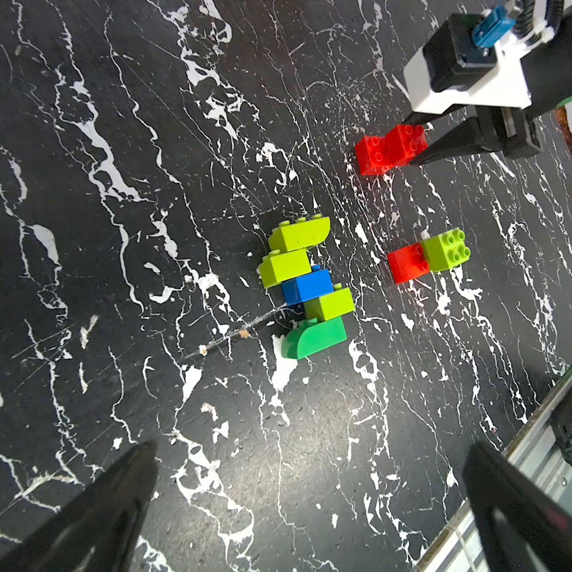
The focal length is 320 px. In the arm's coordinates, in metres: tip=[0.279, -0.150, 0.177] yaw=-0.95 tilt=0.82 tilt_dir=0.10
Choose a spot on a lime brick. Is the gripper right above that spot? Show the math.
Lime brick: pixel (427, 255)
Where the gripper would land: (210, 398)
Error right in the picture ≈ 0.194 m
Error up in the picture ≈ 0.120 m
Picture right, in the arm's axes = (cos(yaw), sin(yaw)) = (cos(-0.95), sin(-0.95)) = (0.582, -0.813)
Picture up, in the arm's axes = (-sin(yaw), cos(yaw)) = (0.813, 0.582)
Move = error right × picture right + error up × picture up = 0.194 × (0.582, -0.813) + 0.120 × (0.813, 0.582) = (0.210, -0.088) m
New position = tip + move = (0.279, -0.150) + (0.210, -0.088) = (0.489, -0.238) m
Length of the move = √(0.210² + (-0.088)²) = 0.228 m
Lined up (within 0.02 m)? 0.228 ≥ 0.02, so no
